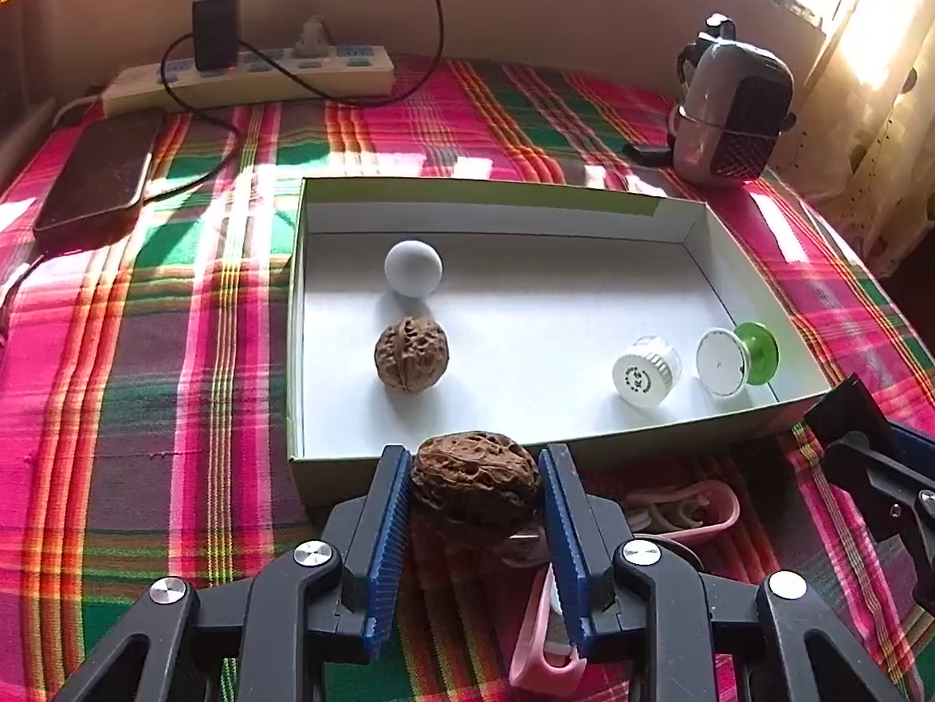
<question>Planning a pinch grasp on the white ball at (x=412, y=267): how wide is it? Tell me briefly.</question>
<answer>Approximately 26 mm.</answer>
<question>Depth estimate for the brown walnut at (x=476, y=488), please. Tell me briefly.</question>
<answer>It's 104 mm away.</answer>
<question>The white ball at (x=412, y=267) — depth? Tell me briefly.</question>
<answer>I'd say 214 mm.</answer>
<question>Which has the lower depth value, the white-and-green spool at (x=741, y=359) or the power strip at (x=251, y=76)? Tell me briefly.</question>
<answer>That would be the white-and-green spool.</answer>
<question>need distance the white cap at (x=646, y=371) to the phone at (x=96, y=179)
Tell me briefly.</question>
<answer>The distance is about 330 mm.</answer>
